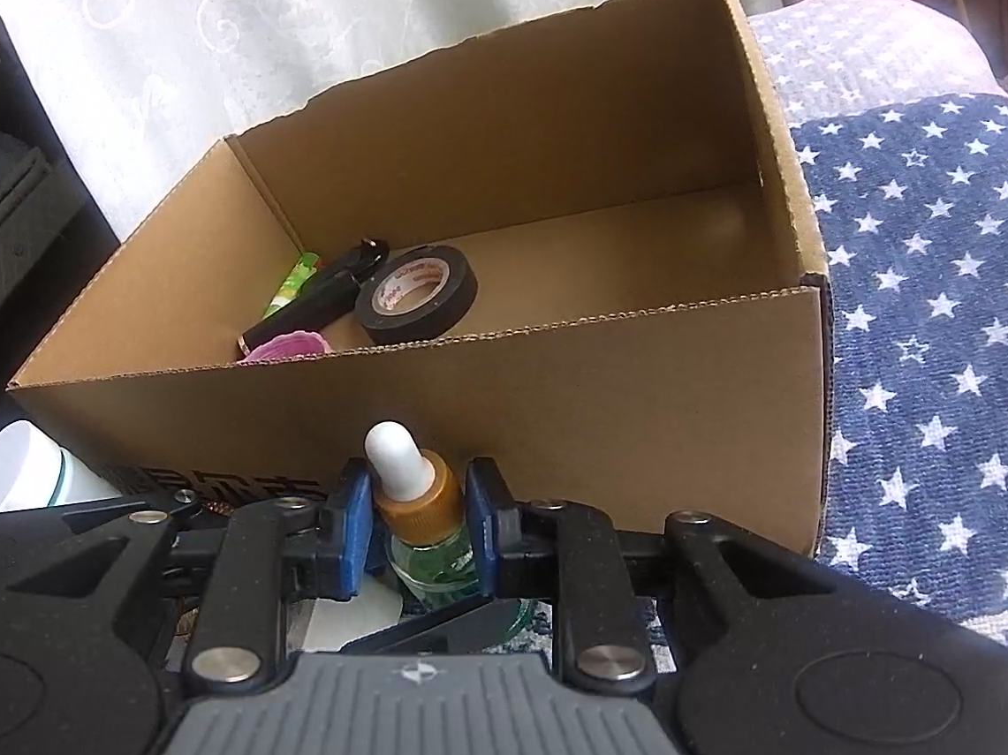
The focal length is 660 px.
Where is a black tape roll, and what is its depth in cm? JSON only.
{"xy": [427, 305], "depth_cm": 30.5}
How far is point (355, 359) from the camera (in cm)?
14.2
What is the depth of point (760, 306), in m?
0.10
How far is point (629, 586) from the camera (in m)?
0.07
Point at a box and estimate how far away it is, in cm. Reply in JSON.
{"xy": [609, 162], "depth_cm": 30.4}
